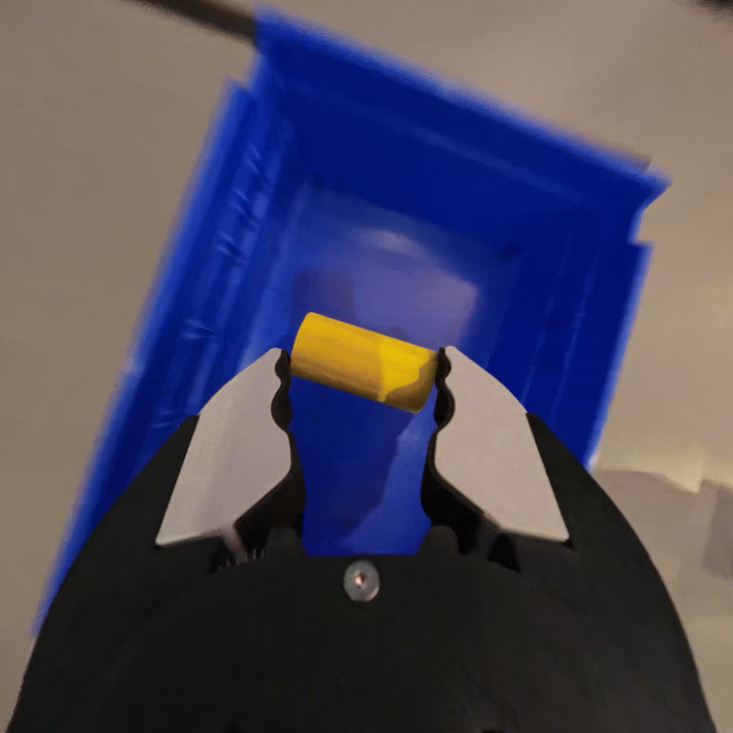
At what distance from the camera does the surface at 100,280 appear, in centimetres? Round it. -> Maybe 22 centimetres.
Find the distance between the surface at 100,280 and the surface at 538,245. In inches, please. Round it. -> Straight line: 13 inches.
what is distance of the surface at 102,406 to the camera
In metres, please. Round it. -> The camera is 0.22 metres from the surface at 102,406.
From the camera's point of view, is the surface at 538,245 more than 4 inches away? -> yes
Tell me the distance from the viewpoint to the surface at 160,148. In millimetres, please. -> Depth: 225 millimetres.
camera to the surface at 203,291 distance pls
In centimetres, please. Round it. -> Roughly 15 centimetres.
